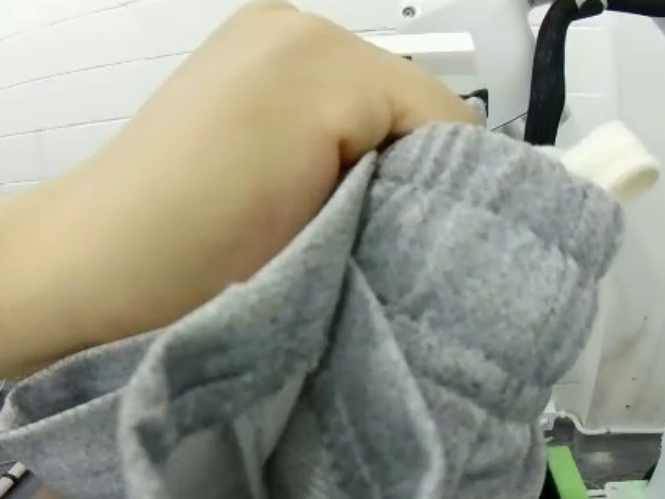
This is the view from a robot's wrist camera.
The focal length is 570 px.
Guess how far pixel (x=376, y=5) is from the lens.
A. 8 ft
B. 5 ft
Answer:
B
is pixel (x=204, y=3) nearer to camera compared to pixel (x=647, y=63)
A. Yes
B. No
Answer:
B
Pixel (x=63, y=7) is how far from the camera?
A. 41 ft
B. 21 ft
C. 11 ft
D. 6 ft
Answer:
D
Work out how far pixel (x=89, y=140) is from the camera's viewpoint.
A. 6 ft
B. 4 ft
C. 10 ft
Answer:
A
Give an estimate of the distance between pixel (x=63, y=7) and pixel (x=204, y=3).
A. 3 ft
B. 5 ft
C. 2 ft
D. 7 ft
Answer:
C
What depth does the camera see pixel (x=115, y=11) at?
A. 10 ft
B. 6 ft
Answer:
B
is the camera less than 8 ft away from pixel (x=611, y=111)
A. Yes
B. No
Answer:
A
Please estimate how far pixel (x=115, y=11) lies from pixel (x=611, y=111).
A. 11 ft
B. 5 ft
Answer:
B
